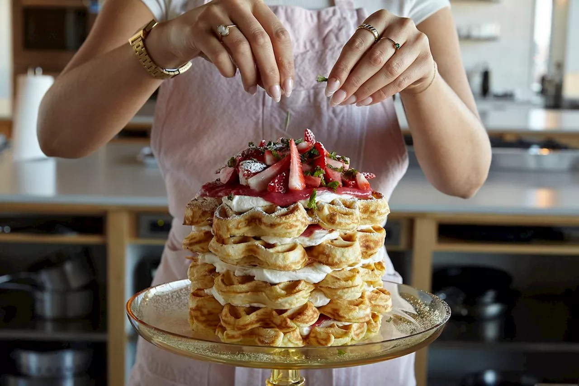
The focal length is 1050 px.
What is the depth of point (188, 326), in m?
1.11
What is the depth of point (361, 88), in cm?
110.1
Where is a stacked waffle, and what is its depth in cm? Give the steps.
Position in the image: (287, 255)
Opposite edges: (184, 247), (382, 262)
Size in the image = √((382 − 184)² + (262 − 247)²) = 199 px
True size ≈ 20.2 cm
Depth = focal length × true size ÷ size in the image = 1050 × 20.2 ÷ 199 = 106.6 cm
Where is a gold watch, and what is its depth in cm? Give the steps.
Position in the image: (146, 58)
Opposite edges: (135, 33), (171, 77)
Size in the image = √((171 − 135)² + (77 − 33)²) = 57 px
True size ≈ 6.6 cm
Depth = focal length × true size ÷ size in the image = 1050 × 6.6 ÷ 57 = 121.6 cm
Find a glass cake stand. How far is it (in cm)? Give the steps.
Position in the image: (287, 362)
Opposite edges: (136, 330), (439, 334)
Size in the image = √((439 − 136)² + (334 − 330)²) = 303 px
True size ≈ 30.3 cm
Depth = focal length × true size ÷ size in the image = 1050 × 30.3 ÷ 303 = 105.0 cm
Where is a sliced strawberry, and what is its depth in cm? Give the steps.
Position in the image: (295, 169)
Opposite edges: (291, 139), (297, 189)
Size in the image = √((297 − 291)² + (189 − 139)²) = 50 px
True size ≈ 5.1 cm
Depth = focal length × true size ÷ size in the image = 1050 × 5.1 ÷ 50 = 107.1 cm
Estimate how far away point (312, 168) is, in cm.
109.1
